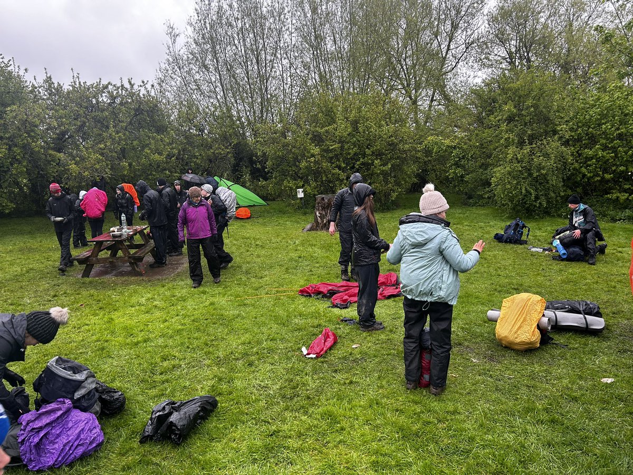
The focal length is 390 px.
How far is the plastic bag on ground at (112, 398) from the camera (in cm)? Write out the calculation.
Opposite edges: (102, 382), (102, 416)
True size: about 31.6 cm
Apparent size = 416 - 382 = 34 px
Depth = focal length * true size / apparent size = 390 * 31.6 / 34 = 362.5 cm
